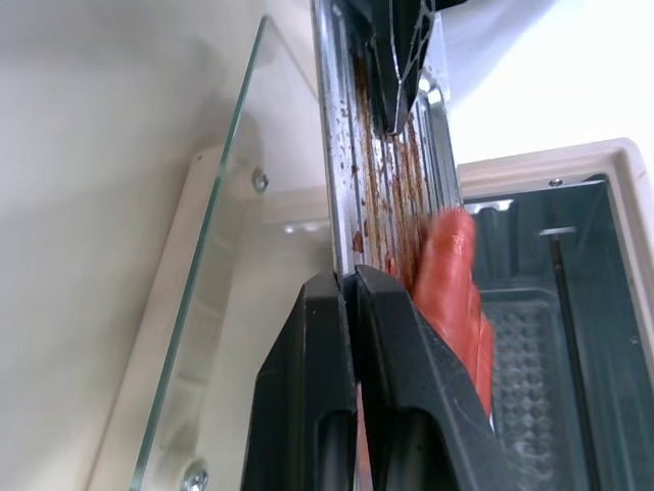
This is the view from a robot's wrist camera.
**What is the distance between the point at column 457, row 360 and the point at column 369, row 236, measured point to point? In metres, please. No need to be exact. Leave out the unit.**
0.06

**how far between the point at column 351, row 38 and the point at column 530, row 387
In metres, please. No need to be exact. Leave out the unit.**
0.29

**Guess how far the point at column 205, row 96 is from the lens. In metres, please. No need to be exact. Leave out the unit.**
0.20

